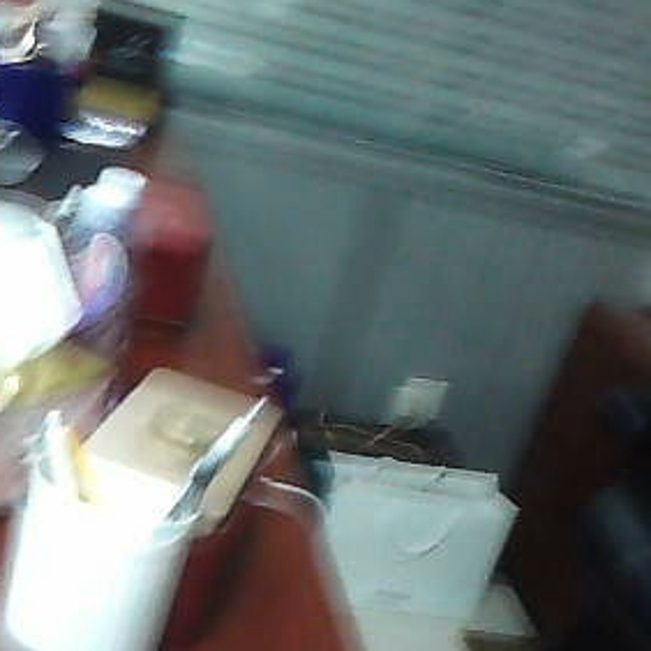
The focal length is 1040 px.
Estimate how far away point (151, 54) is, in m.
1.593
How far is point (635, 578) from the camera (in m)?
1.335
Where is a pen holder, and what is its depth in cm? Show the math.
Position in the image: (91, 575)
Edges: (5, 563), (164, 619)
Size in the image = √((164 − 5)² + (619 − 563)²) = 169 px
True size ≈ 8.8 cm
Depth = focal length × true size / size in the image = 1040 × 8.8 / 169 = 54.2 cm
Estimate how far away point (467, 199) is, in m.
1.777
